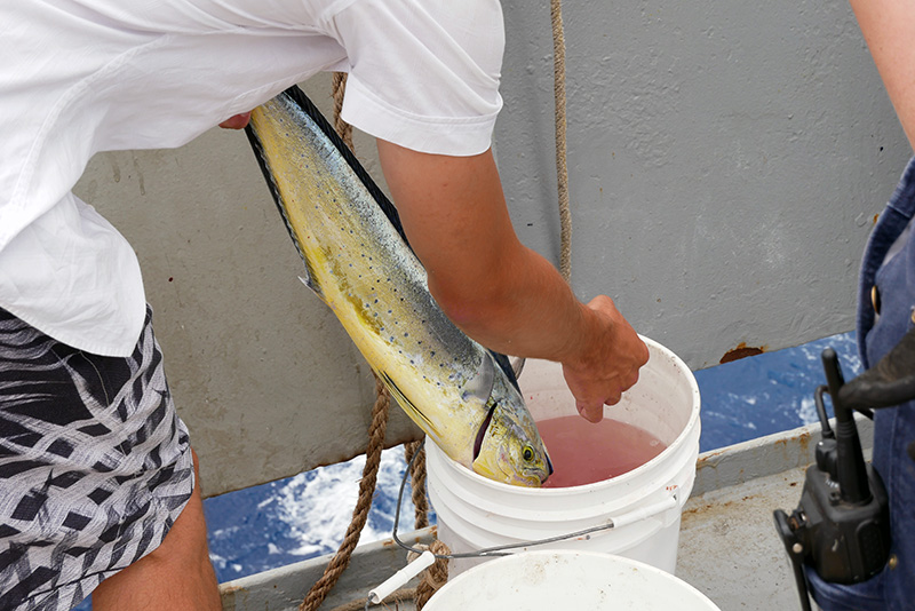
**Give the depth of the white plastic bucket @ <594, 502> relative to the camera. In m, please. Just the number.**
1.31

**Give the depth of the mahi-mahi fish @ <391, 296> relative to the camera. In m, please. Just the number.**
1.42

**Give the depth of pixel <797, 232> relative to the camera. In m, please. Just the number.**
1.99

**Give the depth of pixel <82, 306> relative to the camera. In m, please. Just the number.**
1.15

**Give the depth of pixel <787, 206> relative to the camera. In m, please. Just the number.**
1.96

